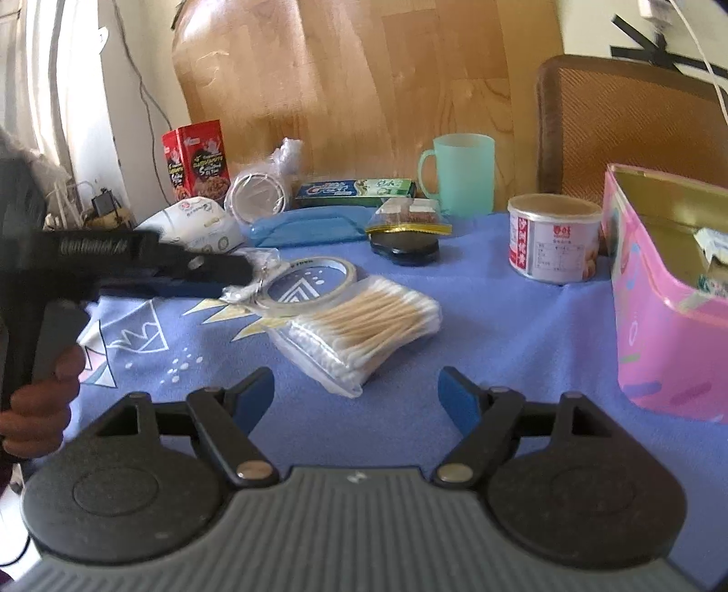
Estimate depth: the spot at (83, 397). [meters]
0.196 m.

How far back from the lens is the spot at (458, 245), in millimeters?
329 mm.

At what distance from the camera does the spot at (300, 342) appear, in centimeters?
16.6 cm.

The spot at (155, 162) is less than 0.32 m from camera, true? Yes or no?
No.

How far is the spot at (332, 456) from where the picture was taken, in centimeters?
14.4 cm.

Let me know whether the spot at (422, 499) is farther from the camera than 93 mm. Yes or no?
No.

